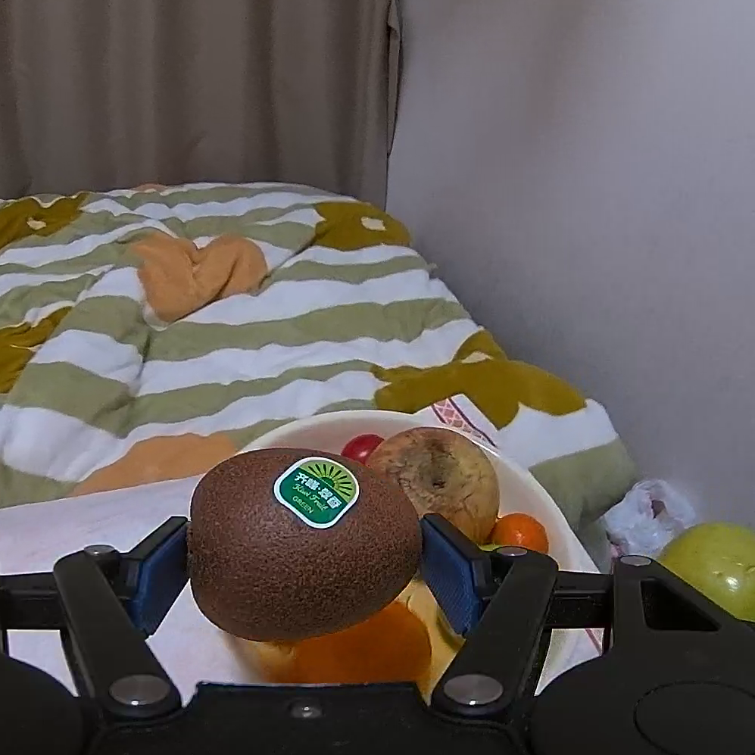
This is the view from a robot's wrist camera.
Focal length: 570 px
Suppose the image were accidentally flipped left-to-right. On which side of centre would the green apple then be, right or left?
left

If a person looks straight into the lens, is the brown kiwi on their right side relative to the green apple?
yes

